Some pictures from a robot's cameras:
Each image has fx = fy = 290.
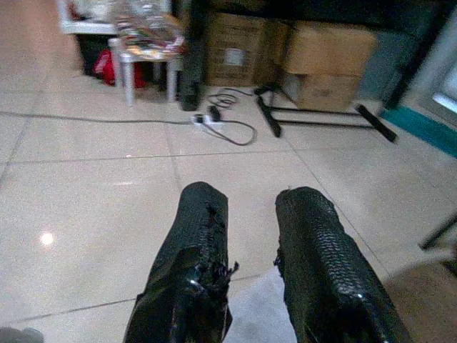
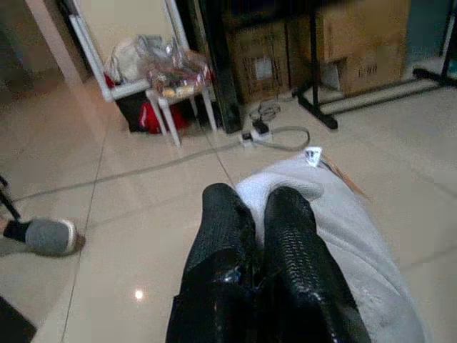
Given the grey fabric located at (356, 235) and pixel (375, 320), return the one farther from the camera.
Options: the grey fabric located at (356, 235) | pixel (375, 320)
the grey fabric located at (356, 235)
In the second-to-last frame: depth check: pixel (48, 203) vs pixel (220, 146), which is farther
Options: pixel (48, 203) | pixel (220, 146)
pixel (220, 146)
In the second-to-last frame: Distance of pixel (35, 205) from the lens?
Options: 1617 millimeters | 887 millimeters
887 millimeters
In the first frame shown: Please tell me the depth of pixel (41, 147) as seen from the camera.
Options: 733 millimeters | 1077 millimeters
1077 millimeters
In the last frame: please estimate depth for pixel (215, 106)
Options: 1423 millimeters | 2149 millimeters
1423 millimeters
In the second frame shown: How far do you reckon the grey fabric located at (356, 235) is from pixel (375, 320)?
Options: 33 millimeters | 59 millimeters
33 millimeters
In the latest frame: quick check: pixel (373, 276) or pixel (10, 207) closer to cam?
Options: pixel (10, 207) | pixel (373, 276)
pixel (373, 276)
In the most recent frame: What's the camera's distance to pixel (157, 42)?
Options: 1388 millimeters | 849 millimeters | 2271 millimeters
1388 millimeters
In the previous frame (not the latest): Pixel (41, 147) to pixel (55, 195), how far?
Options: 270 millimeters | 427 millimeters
270 millimeters
